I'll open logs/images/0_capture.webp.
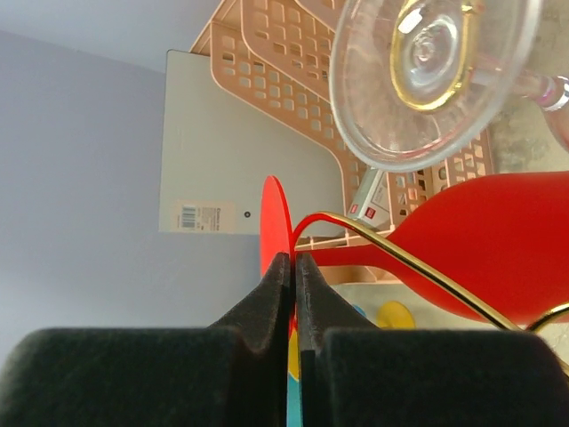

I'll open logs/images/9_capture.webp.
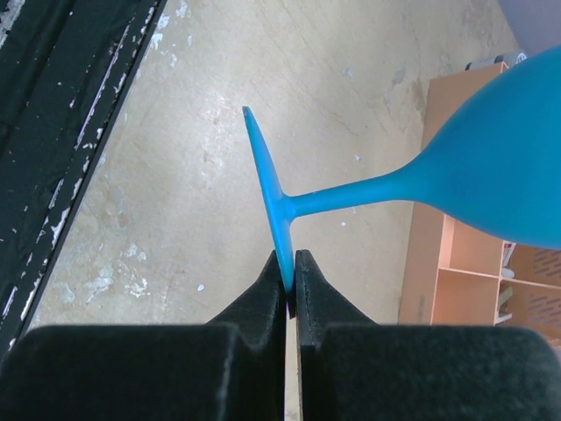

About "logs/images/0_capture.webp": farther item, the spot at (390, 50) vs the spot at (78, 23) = spot at (78, 23)
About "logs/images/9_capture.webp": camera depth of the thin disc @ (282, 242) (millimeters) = 115
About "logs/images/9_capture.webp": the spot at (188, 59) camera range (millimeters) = 274
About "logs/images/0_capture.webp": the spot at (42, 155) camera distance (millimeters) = 700
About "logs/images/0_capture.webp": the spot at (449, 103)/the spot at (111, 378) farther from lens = spot at (449, 103)
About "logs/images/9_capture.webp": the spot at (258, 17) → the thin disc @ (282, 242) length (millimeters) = 259
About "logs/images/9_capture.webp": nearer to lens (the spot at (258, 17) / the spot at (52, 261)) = spot at (52, 261)
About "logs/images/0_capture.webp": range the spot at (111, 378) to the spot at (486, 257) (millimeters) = 150
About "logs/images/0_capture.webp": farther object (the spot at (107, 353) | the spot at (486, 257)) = spot at (486, 257)
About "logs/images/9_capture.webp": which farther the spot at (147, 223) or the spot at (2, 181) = spot at (147, 223)
